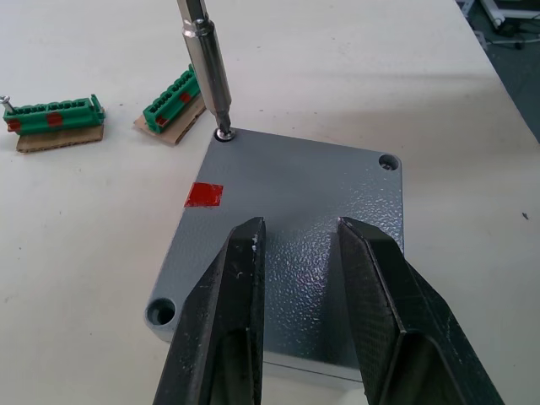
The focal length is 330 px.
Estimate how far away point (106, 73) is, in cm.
21.9
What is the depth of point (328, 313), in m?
0.093
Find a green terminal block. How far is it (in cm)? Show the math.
Location: (167, 105)
Opposite edges: (164, 91), (182, 109)
Size in the image = √((182 − 164)² + (109 − 91)²) = 25 px
Real size ≈ 1.4 cm
Depth = focal length × real size / size in the image = 330 × 1.4 / 25 = 18.5 cm
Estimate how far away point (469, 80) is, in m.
0.228
